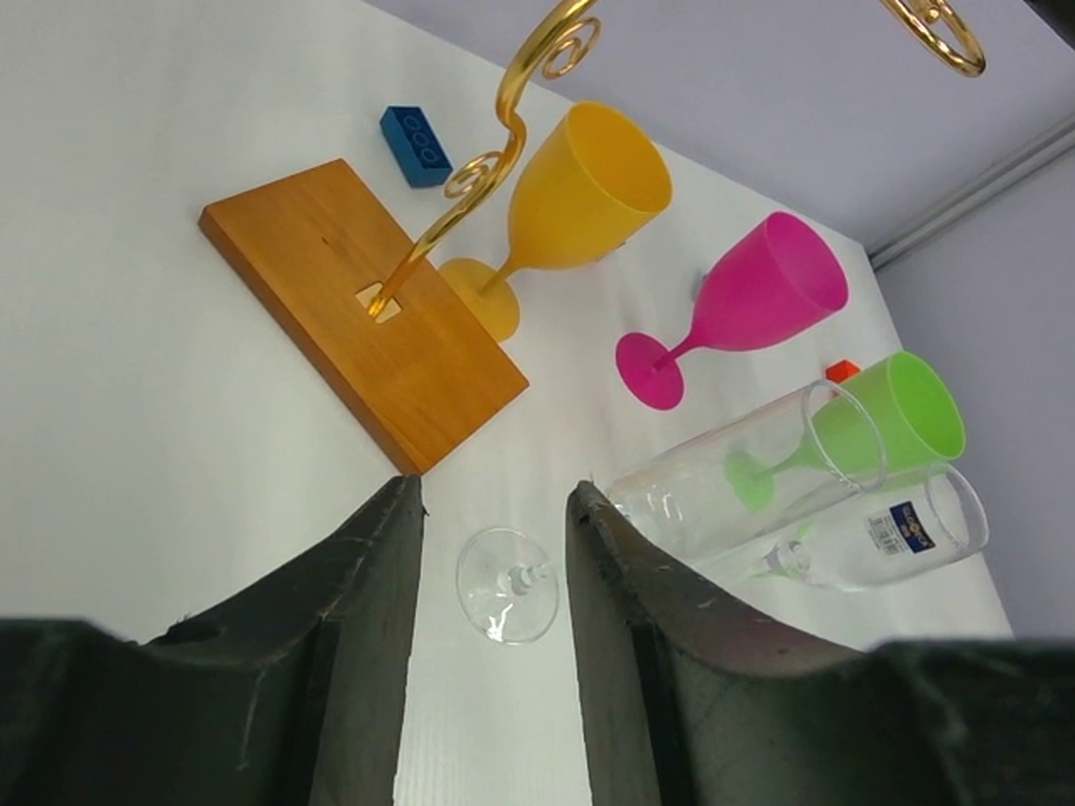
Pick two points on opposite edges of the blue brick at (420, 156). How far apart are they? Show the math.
True span ≈ 7.2 cm
Edge pixels: (394, 106), (435, 185)
Apparent span = sqrt((435 - 394)^2 + (185 - 106)^2) = 89 px
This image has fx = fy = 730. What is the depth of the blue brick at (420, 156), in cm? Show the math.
Depth = focal length * true span / apparent span = 730 * 7.2 / 89 = 59.1 cm
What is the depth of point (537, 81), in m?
0.74
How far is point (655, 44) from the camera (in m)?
0.72
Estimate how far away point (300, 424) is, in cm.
43.2
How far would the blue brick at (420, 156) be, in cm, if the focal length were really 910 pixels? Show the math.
Depth = focal length * true span / apparent span = 910 * 7.2 / 89 = 73.6 cm
